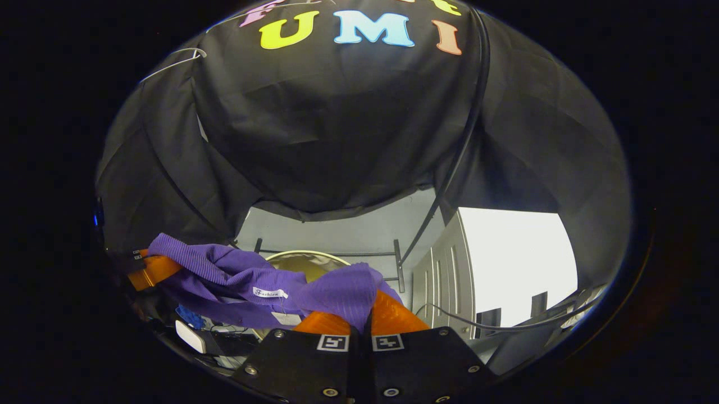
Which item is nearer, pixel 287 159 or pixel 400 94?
pixel 400 94

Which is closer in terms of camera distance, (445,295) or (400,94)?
(445,295)

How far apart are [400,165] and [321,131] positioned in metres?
0.51

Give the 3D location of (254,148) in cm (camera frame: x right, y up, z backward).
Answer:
(-57.2, 35.6, -81.1)

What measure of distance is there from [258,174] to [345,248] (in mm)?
734

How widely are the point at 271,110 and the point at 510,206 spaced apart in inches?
51.16

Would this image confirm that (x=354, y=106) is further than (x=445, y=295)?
Yes

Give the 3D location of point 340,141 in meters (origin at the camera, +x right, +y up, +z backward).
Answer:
(-0.097, 0.362, -0.836)

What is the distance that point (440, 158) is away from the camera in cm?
107.7

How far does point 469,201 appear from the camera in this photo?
102.4cm

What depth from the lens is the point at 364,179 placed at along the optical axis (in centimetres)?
103.2

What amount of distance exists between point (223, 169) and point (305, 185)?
557mm

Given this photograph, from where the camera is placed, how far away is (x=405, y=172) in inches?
42.63

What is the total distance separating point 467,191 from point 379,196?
59.0cm

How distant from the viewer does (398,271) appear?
2.826ft

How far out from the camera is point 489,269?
0.31 meters

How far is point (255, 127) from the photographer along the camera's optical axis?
0.71 m

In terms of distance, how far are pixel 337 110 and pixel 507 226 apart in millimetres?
838

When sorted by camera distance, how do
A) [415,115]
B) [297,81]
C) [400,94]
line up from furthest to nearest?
[415,115], [400,94], [297,81]

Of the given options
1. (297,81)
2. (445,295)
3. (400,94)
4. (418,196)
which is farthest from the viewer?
(418,196)

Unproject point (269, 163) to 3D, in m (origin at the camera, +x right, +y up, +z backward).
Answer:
(-0.510, 0.275, -0.893)

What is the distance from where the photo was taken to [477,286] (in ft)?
0.95

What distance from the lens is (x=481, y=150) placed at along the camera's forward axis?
0.85 m
